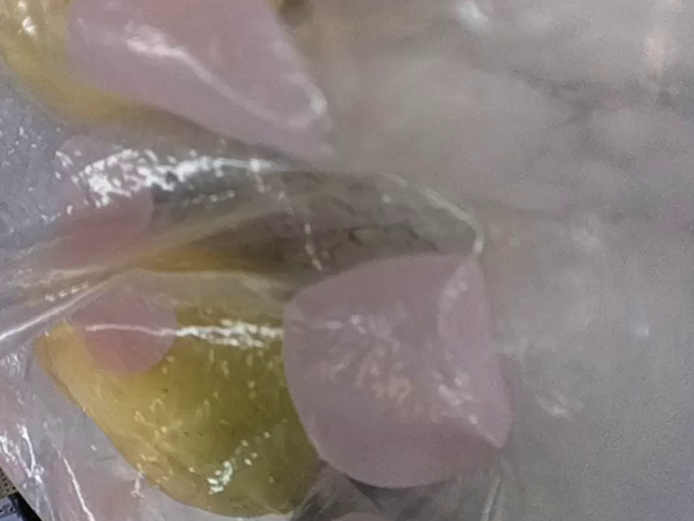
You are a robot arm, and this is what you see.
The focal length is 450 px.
The image puts point (432, 100) at a depth of 7.2 cm.
The direct distance between point (328, 238) and point (250, 185) works out to 2.3 cm.
Point (402, 33) lies at roughly 7.3 cm from the camera.
The segment joining point (402, 33) and point (276, 237) has a length of 5.0 cm.
The range from the camera to point (276, 237) is 9.7 cm.
